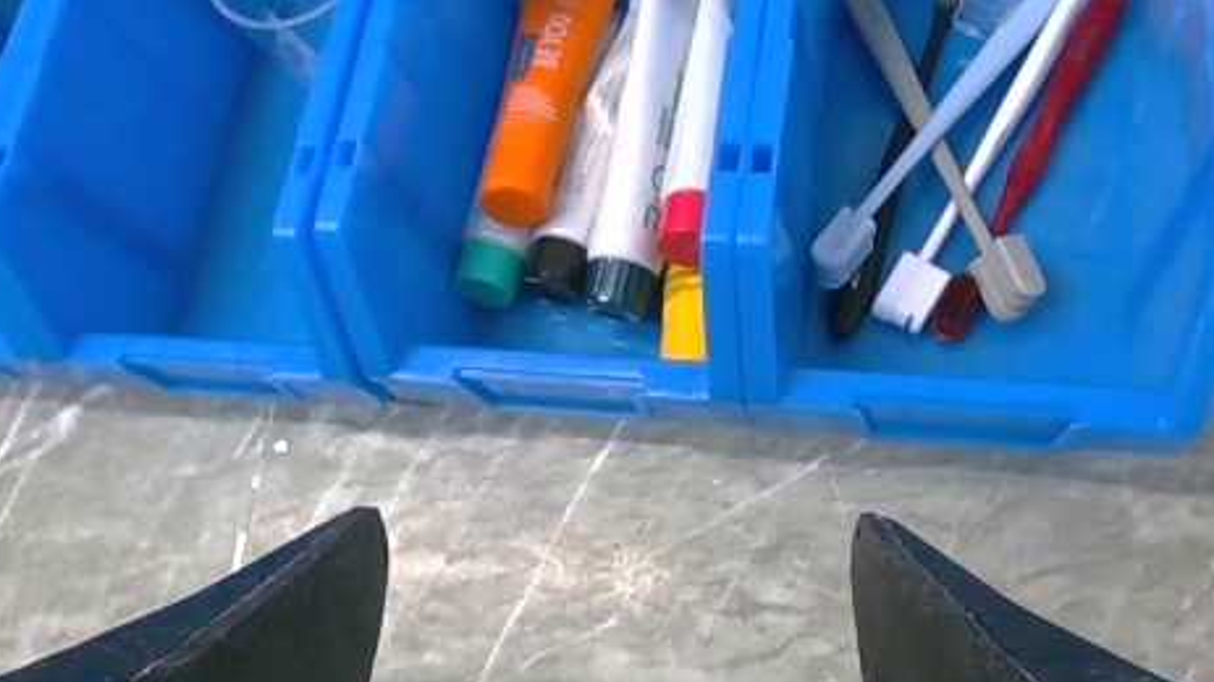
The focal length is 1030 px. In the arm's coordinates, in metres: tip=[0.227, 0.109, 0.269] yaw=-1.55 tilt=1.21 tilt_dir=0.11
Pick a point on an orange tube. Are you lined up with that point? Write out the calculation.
Orange tube: at (567, 3)
Spot straight below the gripper: (804, 676)
Gap right in the picture ~ -0.091 m
Gap up in the picture ~ 0.301 m
Picture right, in the arm's axes = (cos(yaw), sin(yaw)) = (cos(-1.55), sin(-1.55)) = (0.021, -1.000)
Picture up, in the arm's axes = (-sin(yaw), cos(yaw)) = (1.000, 0.021)
Move = gap right * picture right + gap up * picture up = -0.091 * (0.021, -1.000) + 0.301 * (1.000, 0.021) = (0.299, 0.097) m
Target = tip + move = (0.227, 0.109) + (0.299, 0.097) = (0.526, 0.206) m
Length of the move = sqrt(0.299**2 + 0.097**2) = 0.314 m
Lined up (within 0.02 m)? 0.314 >= 0.02, so no
